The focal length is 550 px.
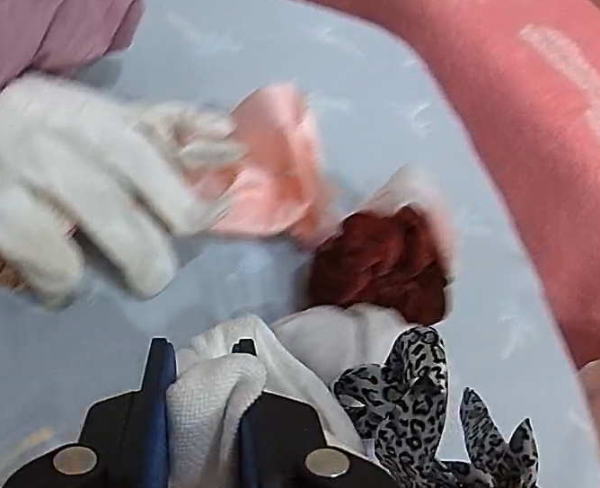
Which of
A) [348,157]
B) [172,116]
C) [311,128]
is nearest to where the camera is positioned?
[172,116]

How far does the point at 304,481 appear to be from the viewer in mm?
78

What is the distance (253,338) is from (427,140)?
29.3 cm

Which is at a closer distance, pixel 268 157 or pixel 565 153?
pixel 268 157

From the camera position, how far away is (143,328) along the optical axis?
0.704ft

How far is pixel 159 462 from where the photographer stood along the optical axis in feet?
0.267

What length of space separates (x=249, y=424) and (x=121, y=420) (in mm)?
22

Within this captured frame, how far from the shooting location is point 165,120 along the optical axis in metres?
0.223

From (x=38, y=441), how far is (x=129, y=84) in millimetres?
196

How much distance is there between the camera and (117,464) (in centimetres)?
7.8

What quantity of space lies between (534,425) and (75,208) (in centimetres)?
26.9

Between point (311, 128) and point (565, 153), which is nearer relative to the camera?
point (311, 128)

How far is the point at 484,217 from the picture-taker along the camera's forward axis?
37.7 cm

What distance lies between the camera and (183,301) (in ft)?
0.757

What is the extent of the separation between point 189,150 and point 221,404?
14.3 centimetres

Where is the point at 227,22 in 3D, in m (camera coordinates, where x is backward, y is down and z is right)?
(-0.365, -0.155, -0.048)

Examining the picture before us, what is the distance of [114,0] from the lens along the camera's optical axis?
227 millimetres

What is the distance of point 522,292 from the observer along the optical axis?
1.156 ft

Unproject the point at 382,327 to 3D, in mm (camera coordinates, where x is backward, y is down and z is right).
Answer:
(-214, 33, 33)

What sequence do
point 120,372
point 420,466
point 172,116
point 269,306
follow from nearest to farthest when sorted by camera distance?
point 420,466 → point 120,372 → point 172,116 → point 269,306

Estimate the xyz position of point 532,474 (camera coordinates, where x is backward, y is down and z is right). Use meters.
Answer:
(-0.158, 0.074, 0.078)

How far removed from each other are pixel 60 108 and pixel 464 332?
0.780ft

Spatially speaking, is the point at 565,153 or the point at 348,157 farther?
the point at 565,153
